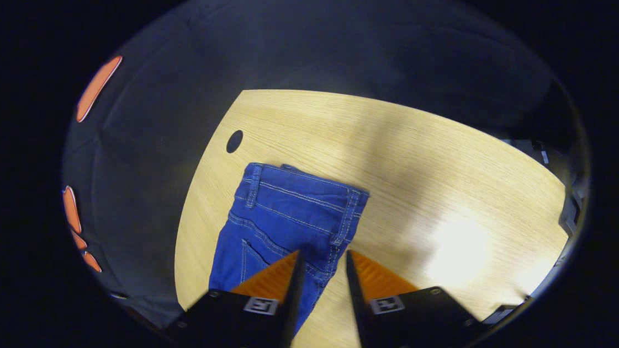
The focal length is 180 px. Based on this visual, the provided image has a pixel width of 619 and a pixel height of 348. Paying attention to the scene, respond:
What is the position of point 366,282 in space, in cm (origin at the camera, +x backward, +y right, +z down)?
(-8.1, 3.2, 7.1)

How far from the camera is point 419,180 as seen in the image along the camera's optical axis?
0.549 ft

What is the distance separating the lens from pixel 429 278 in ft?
0.402

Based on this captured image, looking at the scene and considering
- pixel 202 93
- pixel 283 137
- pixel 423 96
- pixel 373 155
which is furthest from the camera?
pixel 423 96

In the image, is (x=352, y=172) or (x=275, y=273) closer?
(x=275, y=273)

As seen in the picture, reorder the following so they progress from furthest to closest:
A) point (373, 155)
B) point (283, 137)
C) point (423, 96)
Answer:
point (423, 96)
point (283, 137)
point (373, 155)

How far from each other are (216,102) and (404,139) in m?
0.489

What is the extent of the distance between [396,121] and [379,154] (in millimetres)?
58

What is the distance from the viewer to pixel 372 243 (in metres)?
0.173

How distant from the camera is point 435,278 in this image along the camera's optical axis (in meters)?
0.119

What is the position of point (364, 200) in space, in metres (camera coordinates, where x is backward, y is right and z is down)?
(-0.191, 0.062, 0.034)

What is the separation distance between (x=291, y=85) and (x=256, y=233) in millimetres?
457

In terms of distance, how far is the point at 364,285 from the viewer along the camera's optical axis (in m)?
0.077

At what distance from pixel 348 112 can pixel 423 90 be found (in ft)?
1.551

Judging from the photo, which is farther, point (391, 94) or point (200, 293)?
point (391, 94)

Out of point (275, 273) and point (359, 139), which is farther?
point (359, 139)

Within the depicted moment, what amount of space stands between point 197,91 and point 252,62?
0.573 ft

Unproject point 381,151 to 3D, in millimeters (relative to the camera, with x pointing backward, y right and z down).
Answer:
(-199, 86, -31)

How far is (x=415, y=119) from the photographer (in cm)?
18.7

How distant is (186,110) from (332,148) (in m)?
0.413

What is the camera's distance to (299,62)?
39.4 centimetres

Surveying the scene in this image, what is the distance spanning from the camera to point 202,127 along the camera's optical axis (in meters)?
0.431

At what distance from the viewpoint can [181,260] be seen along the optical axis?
422 millimetres
